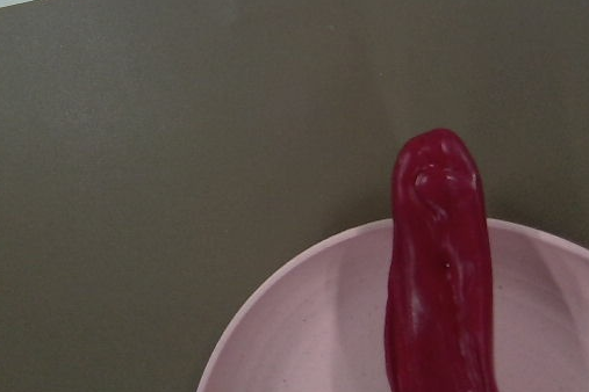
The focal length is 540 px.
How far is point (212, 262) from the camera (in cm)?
25.3
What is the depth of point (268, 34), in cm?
26.3
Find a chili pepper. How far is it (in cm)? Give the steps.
Position in the image: (440, 270)
Endpoints: (390, 266), (490, 261)
Apparent size = sqrt((490 - 390)^2 + (266 - 261)^2) = 100 px
Physical size: about 3.2 cm
Depth = focal length * physical size / apparent size = 540 * 3.2 / 100 = 17.3 cm
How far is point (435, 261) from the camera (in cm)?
17.3
